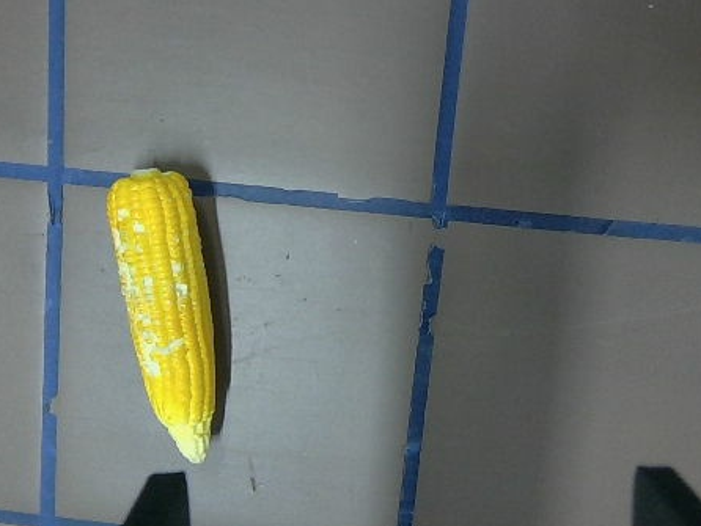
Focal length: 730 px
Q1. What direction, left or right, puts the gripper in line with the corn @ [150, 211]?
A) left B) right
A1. A

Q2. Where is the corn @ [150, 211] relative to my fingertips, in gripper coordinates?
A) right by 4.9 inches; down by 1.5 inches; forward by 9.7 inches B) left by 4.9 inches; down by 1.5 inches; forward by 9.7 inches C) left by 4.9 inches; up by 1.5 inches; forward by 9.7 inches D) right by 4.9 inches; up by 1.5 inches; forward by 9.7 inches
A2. C

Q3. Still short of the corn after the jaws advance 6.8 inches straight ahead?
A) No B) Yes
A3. B

